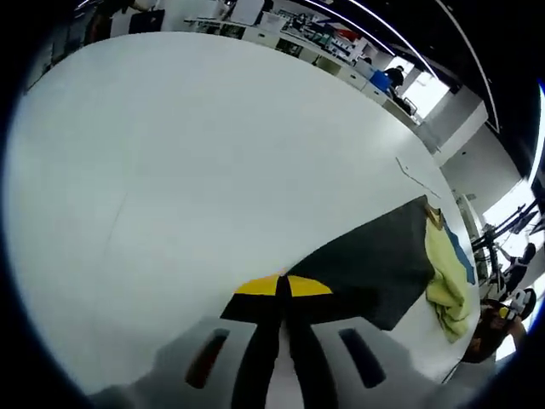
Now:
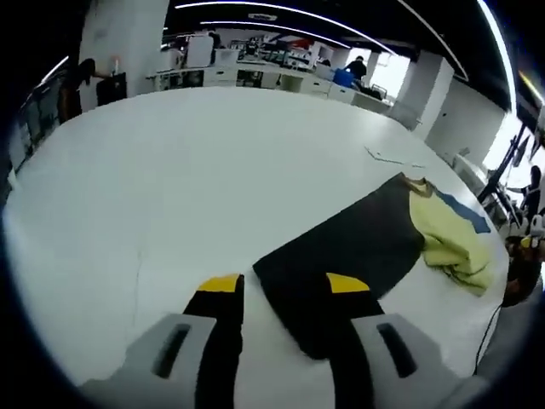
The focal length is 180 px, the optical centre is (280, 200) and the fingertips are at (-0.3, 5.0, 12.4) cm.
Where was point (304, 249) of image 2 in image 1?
[333, 257]
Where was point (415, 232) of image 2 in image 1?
[427, 262]
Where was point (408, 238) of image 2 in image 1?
[422, 268]
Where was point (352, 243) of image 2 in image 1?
[378, 260]
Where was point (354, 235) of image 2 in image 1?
[380, 251]
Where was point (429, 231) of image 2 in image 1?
[438, 265]
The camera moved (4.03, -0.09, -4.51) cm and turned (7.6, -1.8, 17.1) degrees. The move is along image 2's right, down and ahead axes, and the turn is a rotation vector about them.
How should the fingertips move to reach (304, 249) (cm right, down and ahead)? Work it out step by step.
Same point in image 1: (333, 257)
Lens distortion: small
With the camera's turn undone = (333, 257) rotated by (-7.6, 1.8, -17.1) degrees = (361, 265)
Shift in x = 361 - 304 = 57 px
Pixels from centre = 361 - 280 = 81 px
Depth = (focal length * move right - pixels from centre * move ahead) / shift = (180 * 4.03 - 81 * (-4.51)) / 57 = (725.4 - (-365.31)) / 57 = 1090.71 / 57 = 19.1 cm
Right of the camera ~ 2.6 cm
Down from the camera ~ 5.4 cm
Offset = (right, down, depth) - fingertips = (2.6, 5.4, 19.1) - (-0.3, 5.0, 12.4) = (2.9, 0.4, 6.7) cm
Would the fingertips close on that exact spot? no
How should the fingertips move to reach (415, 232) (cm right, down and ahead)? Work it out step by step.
Same point in image 1: (427, 262)
Lens distortion: too large to triangulate
Depth ~ 22.6 cm
Right of the camera ~ 21.5 cm
Down from the camera ~ 5.1 cm
Offset = (right, down, depth) - fingertips = (21.5, 5.1, 22.6) - (-0.3, 5.0, 12.4) = (21.8, 0.1, 10.2) cm
Would the fingertips close on that exact spot? no
